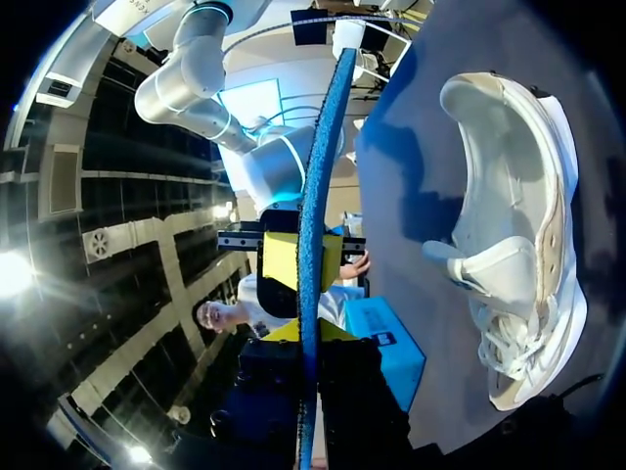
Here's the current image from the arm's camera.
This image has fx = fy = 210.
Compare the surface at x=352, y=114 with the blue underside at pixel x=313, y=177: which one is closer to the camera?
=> the blue underside at pixel x=313, y=177
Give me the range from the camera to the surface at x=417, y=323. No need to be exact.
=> 41 centimetres
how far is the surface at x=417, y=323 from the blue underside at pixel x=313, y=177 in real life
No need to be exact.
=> 47 centimetres
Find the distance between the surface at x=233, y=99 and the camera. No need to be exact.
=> 135 centimetres
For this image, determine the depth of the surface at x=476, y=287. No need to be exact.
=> 7 centimetres
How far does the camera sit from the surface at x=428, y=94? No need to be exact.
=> 25 centimetres
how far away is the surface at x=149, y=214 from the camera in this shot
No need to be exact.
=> 322 centimetres
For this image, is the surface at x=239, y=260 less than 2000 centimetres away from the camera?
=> yes
